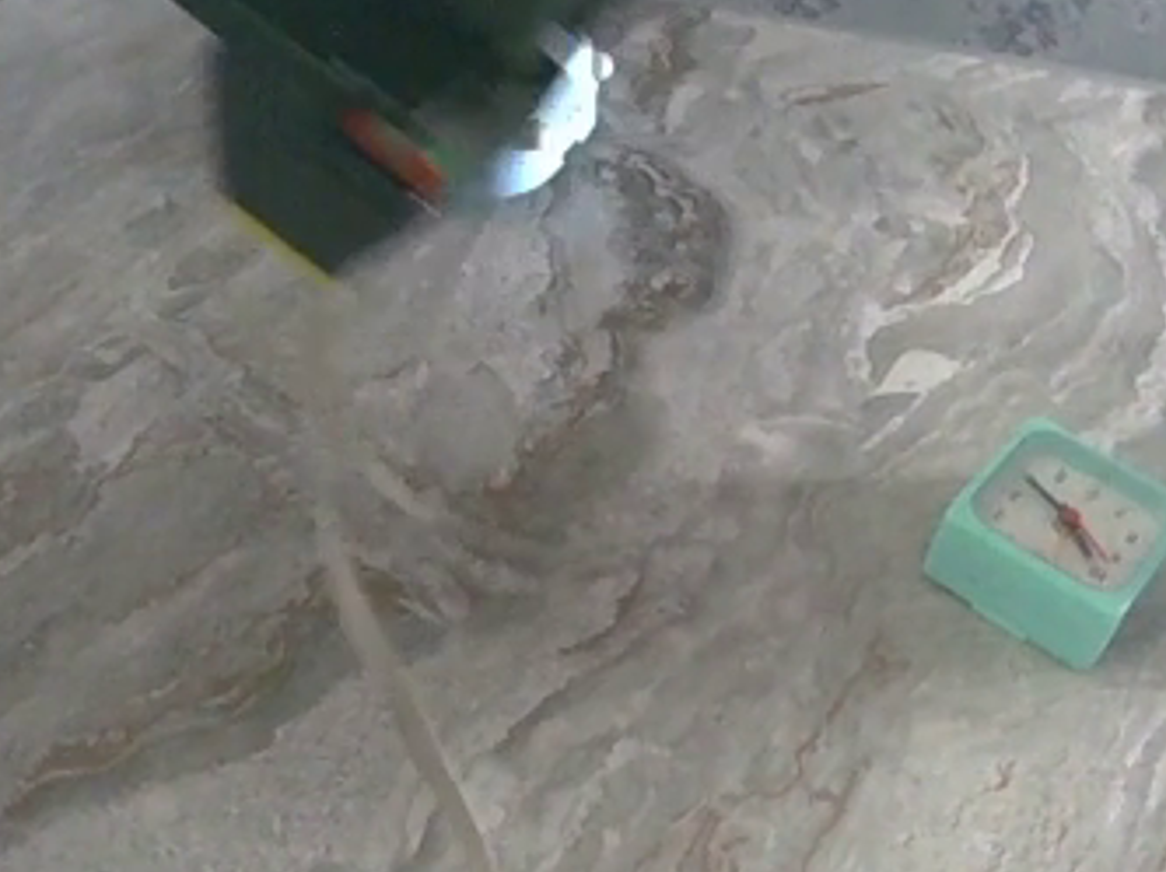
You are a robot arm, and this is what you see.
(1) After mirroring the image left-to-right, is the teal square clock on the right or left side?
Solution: left
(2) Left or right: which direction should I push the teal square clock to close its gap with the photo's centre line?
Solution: left
